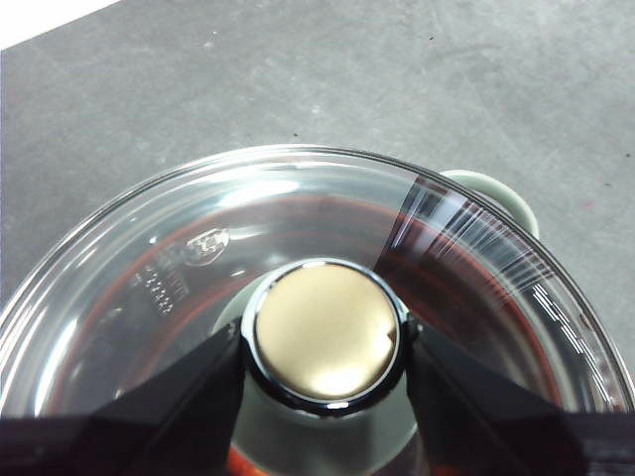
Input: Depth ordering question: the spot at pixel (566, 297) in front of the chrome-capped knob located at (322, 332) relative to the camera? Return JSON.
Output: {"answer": false}
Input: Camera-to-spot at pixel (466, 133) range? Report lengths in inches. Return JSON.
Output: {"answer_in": 18}
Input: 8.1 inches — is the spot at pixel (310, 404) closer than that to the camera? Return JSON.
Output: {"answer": true}
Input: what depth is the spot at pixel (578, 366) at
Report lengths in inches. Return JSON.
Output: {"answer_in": 7}
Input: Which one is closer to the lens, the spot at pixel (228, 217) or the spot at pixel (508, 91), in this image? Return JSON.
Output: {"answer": "spot at pixel (228, 217)"}
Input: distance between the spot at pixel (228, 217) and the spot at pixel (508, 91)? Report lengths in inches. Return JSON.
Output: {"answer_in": 16}
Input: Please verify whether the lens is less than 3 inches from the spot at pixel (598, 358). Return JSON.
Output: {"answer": false}
